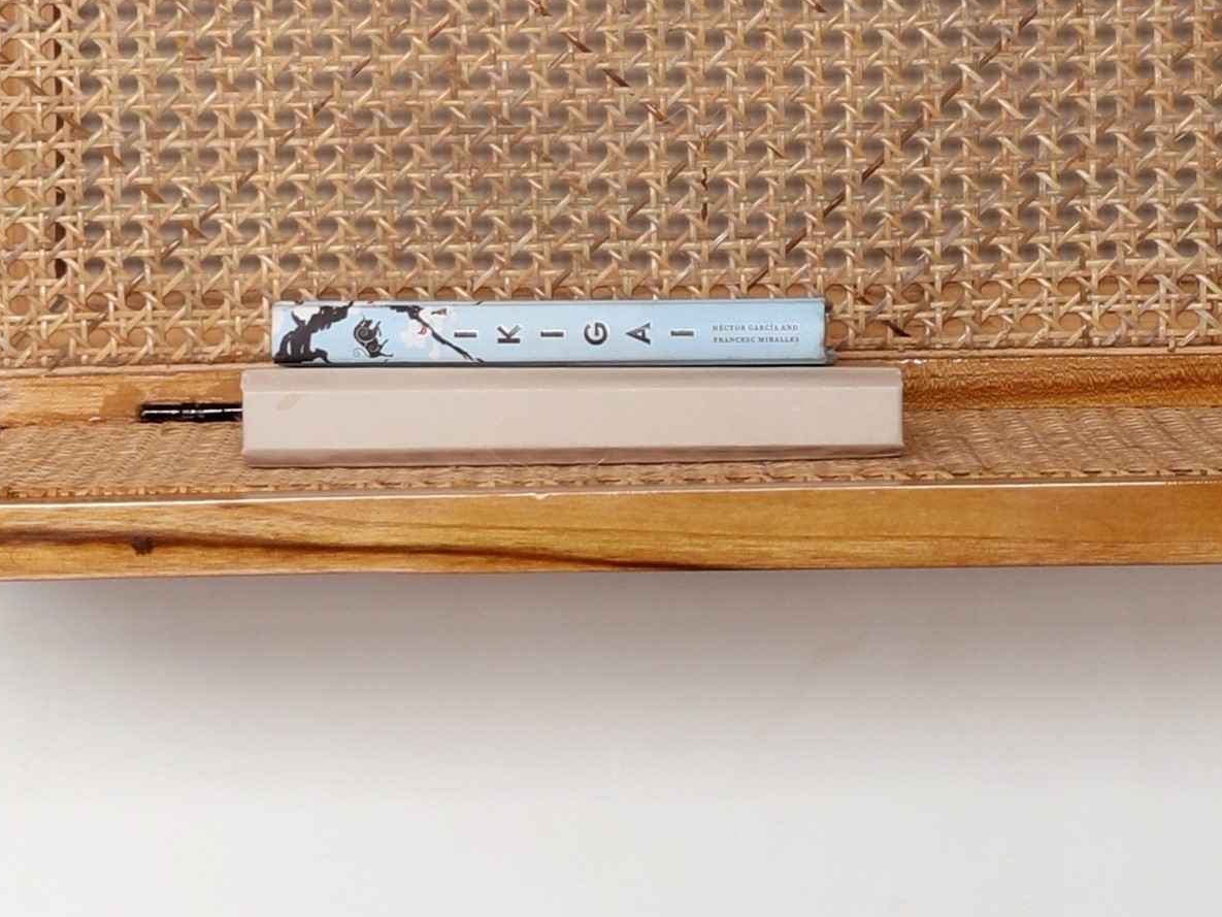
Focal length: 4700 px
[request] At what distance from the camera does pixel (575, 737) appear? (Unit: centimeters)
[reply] 166.0 centimeters
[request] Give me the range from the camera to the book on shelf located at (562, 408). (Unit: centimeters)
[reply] 150.8 centimeters
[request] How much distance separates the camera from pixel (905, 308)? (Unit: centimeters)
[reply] 162.8 centimeters
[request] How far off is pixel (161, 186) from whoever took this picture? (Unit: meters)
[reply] 1.622 meters
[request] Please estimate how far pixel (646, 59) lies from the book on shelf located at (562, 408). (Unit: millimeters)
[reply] 165 millimeters
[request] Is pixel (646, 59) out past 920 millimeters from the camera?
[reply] yes
